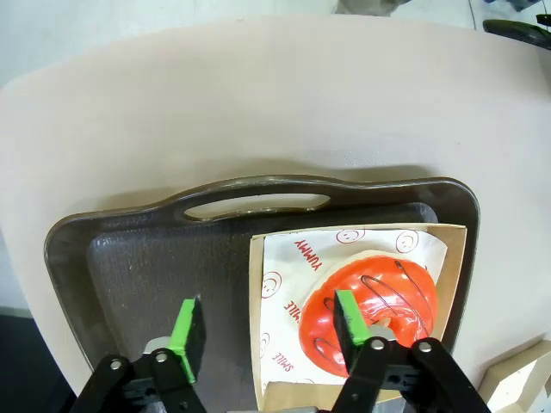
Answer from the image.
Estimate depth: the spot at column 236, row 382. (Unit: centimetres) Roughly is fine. 23 cm
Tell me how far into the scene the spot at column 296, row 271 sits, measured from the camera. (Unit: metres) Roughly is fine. 0.19 m
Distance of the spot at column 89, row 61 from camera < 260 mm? yes
